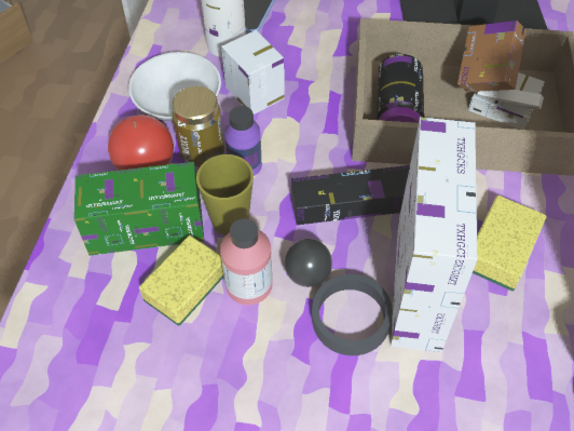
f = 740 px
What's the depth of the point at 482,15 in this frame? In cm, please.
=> Roughly 112.5 centimeters
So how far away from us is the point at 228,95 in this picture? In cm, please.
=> Roughly 106.7 centimeters
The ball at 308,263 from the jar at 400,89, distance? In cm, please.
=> Roughly 28.9 centimeters
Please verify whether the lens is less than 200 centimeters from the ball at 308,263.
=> Yes
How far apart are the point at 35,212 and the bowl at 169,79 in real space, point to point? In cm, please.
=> Roughly 117.6 centimeters
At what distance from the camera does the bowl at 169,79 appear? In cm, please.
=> Roughly 107.7 centimeters
